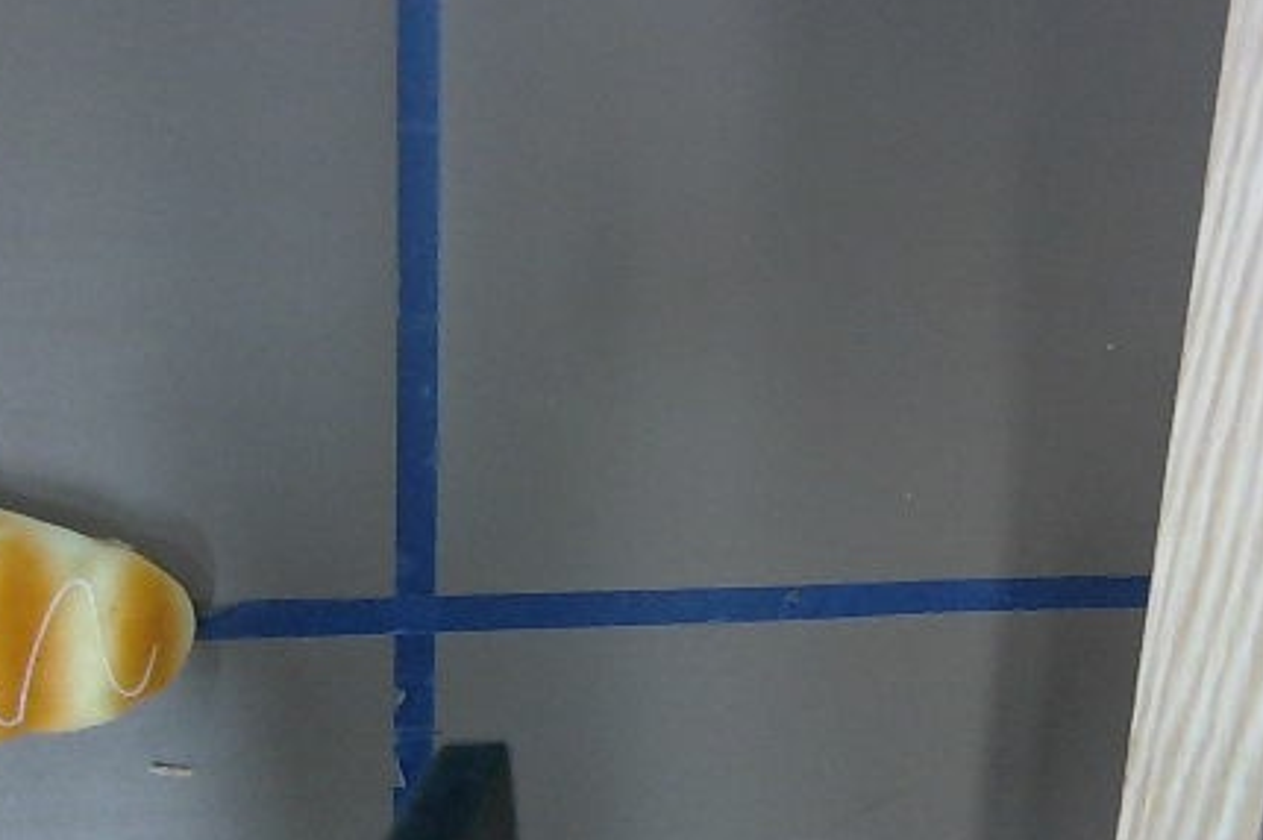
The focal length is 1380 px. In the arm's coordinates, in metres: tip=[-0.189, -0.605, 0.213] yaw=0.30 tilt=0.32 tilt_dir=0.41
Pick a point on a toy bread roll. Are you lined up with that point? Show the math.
Toy bread roll: pixel (10, 624)
Where the gripper would land: (658, 485)
Error right in the image ≈ -0.133 m
Error up in the image ≈ -0.012 m
Image right, in the arm's axes = (cos(yaw), sin(yaw)) = (cos(0.30), sin(0.30)) = (0.955, 0.296)
Image up, in the arm's axes = (-sin(yaw), cos(yaw)) = (-0.296, 0.955)
Move = error right × image right + error up × image up = -0.133 × (0.955, 0.296) + (-0.012) × (-0.296, 0.955) = (-0.123, -0.051) m
Target = tip + move = (-0.189, -0.605) + (-0.123, -0.051) = (-0.312, -0.656) m
Distance to move = √((-0.123)² + (-0.051)²) = 0.133 m
Lined up (within 0.02 m)? 0.133 ≥ 0.02, so no
